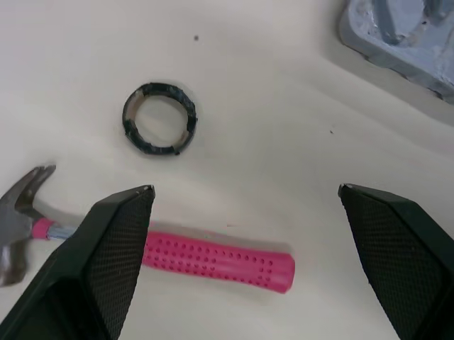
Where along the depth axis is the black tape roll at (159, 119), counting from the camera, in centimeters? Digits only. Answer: 17.0
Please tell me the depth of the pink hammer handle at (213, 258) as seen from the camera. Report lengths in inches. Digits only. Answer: 6.4
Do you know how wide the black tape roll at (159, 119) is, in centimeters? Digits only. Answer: 4.4
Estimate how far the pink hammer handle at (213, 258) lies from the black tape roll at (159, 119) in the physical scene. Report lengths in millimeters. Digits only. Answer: 90
